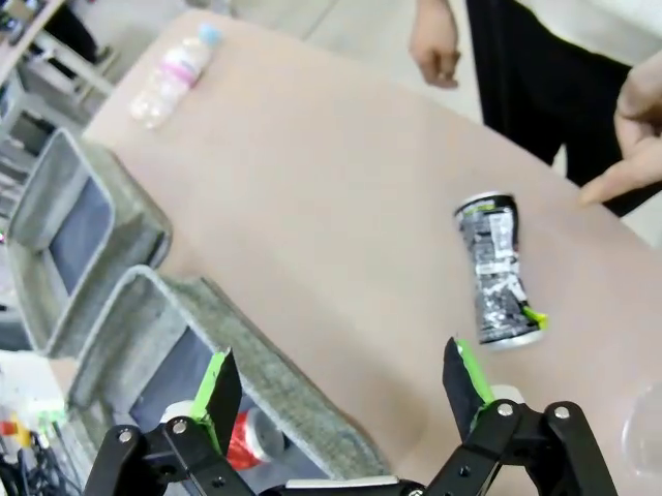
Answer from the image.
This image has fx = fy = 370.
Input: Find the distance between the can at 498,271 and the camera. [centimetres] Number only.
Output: 25.1
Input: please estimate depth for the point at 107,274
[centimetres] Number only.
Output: 35.8
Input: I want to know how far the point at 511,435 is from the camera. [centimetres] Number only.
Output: 8.2
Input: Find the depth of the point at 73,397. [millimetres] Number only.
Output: 330
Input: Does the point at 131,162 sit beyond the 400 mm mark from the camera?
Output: Yes
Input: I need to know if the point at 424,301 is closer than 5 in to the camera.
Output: No
